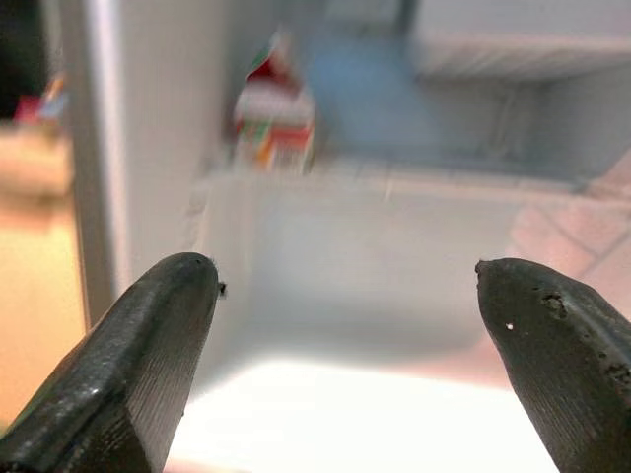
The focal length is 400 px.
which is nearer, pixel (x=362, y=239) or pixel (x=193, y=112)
pixel (x=193, y=112)

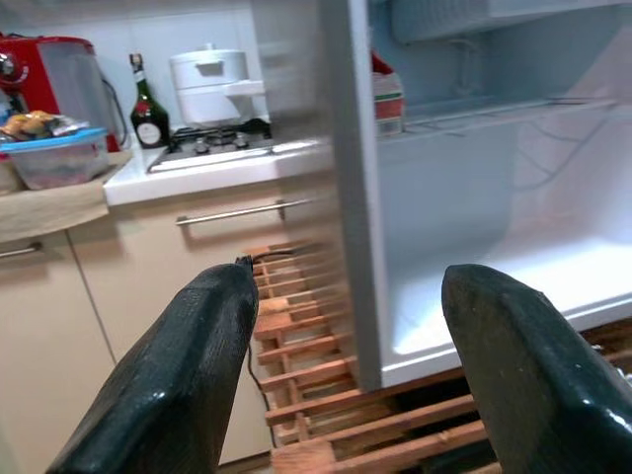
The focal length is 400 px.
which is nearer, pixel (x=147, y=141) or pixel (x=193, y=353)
pixel (x=193, y=353)

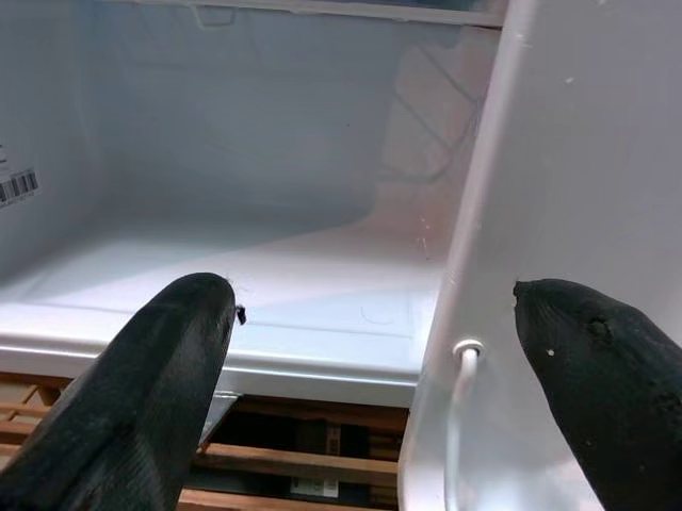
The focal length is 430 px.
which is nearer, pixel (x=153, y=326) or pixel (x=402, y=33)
pixel (x=153, y=326)

